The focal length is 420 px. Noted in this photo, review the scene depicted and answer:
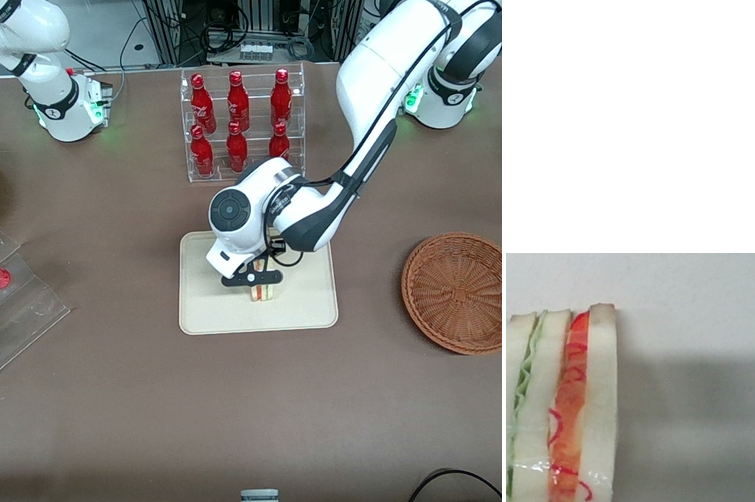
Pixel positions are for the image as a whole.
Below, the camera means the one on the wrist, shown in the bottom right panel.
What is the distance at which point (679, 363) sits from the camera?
0.666ft

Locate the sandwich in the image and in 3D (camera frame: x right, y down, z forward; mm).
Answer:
(548,452), at (-27, 24, 133)

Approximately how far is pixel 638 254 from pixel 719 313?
0.04 metres

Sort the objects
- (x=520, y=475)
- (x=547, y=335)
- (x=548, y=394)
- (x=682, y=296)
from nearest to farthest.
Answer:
(x=520, y=475), (x=548, y=394), (x=547, y=335), (x=682, y=296)

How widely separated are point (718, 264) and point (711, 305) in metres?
0.02

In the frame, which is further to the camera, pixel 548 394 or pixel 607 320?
pixel 607 320

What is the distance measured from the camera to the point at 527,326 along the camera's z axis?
0.595 ft

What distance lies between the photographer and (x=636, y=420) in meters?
0.21

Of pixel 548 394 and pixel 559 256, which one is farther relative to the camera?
pixel 559 256

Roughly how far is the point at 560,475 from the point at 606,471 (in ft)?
0.05

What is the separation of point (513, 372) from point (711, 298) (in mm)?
96

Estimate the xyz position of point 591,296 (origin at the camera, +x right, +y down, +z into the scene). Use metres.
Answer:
(-0.019, -0.037, 0.196)

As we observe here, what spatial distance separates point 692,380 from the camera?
0.671ft

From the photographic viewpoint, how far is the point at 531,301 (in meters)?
0.20

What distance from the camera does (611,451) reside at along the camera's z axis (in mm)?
136

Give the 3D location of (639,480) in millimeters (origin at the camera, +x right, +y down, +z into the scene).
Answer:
(5, 54, 214)

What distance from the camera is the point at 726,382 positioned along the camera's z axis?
205 mm

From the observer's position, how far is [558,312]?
0.618 ft
